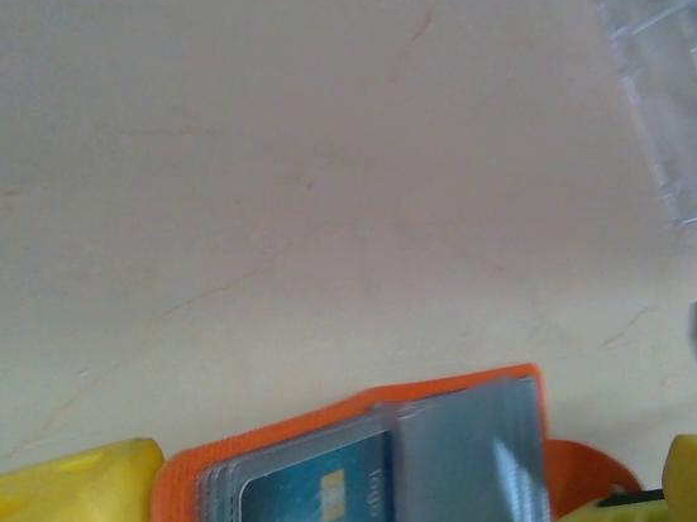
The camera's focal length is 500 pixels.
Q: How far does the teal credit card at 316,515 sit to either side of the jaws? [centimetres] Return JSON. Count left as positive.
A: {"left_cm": 2.5}
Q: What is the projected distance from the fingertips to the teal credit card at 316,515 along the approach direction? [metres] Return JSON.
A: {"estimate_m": 0.022}
